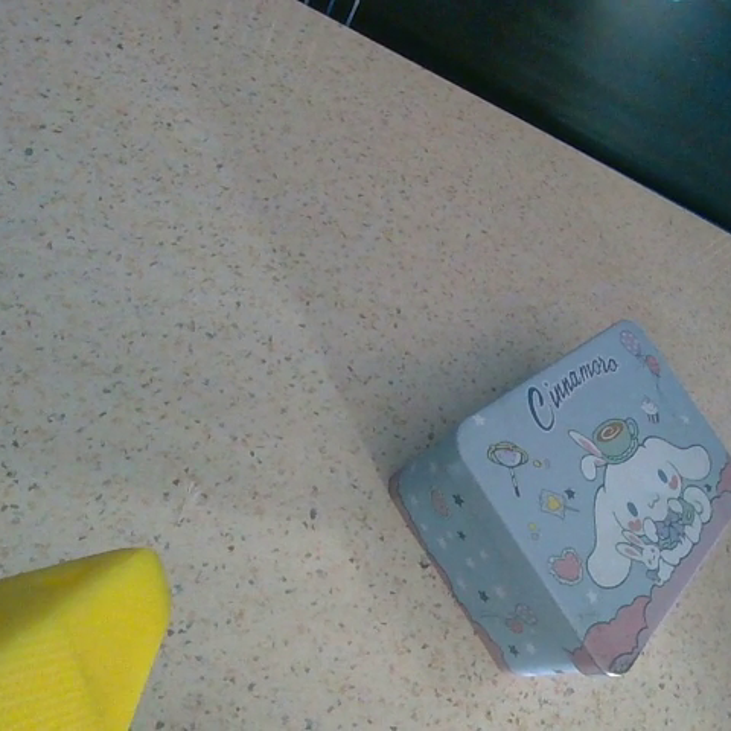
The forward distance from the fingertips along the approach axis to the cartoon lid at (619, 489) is 0.170 meters.
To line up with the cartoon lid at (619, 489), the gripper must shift right.
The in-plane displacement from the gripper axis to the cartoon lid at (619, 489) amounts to 0.080 meters to the right and 0.118 meters down.
